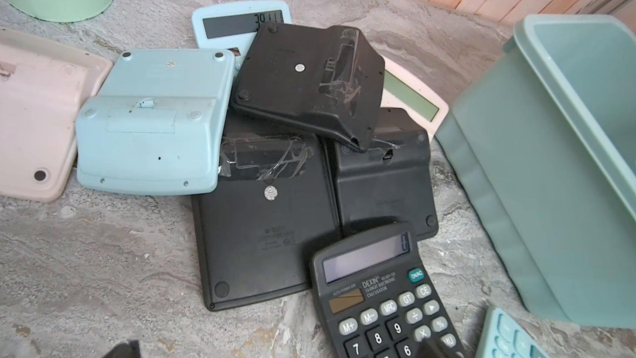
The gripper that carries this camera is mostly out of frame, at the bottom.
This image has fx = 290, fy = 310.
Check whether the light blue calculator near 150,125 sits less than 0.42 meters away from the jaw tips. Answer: yes
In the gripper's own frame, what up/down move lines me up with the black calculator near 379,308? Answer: For the arm to point straight at the black calculator near 379,308, its up/down shift in gripper coordinates is 11.1 centimeters down.
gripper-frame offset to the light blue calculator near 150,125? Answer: Go 9.8 centimeters left, 2.5 centimeters up and 15.8 centimeters forward.
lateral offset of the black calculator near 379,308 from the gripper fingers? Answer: 8.6 centimeters right, roughly.
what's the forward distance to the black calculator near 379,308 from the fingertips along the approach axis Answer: 11.5 centimeters or so.
